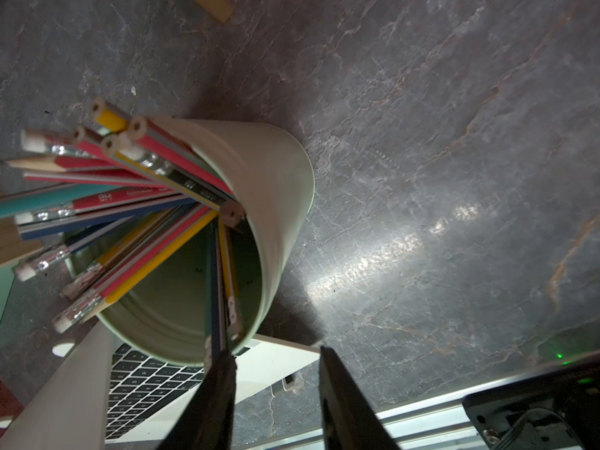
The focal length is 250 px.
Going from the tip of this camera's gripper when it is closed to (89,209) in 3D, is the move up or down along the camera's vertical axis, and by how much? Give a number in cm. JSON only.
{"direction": "up", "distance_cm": 5.6}

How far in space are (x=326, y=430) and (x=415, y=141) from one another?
20.2 centimetres

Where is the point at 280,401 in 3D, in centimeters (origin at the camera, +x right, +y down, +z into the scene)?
(-2.8, 21.9, 33.8)

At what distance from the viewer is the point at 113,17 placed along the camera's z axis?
0.220 m

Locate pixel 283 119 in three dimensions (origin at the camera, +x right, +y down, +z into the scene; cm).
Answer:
(-1.6, -8.9, 22.7)

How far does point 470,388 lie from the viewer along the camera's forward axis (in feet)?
0.921

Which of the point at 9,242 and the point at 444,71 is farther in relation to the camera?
the point at 9,242

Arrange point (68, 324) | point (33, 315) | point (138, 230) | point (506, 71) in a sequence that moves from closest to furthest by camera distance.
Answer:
point (68, 324)
point (138, 230)
point (506, 71)
point (33, 315)

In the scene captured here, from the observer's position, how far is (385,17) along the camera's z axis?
194 millimetres

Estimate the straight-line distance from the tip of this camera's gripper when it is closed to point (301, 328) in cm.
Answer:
20.9

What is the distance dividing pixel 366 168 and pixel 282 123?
84mm

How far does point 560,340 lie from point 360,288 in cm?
17.3

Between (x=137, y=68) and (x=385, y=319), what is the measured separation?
34.5cm

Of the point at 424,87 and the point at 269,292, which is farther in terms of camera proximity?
the point at 424,87

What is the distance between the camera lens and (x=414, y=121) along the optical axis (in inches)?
8.38

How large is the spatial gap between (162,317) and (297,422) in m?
0.292

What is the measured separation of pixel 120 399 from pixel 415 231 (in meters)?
0.320

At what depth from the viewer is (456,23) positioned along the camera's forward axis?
19.0 centimetres

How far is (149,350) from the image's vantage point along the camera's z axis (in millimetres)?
125

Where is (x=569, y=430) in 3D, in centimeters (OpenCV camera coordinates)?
(21.6, 15.5, 23.1)

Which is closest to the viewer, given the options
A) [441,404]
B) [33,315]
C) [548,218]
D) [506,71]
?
[506,71]

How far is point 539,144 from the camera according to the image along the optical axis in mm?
207

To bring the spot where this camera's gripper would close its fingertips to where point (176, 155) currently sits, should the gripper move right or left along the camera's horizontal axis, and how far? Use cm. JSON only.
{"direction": "left", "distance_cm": 3.3}

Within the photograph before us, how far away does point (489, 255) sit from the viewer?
0.237 meters

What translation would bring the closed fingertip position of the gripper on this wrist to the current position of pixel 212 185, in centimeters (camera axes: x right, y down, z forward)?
(-2.7, -6.5, 0.7)

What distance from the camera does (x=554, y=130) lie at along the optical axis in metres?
0.203
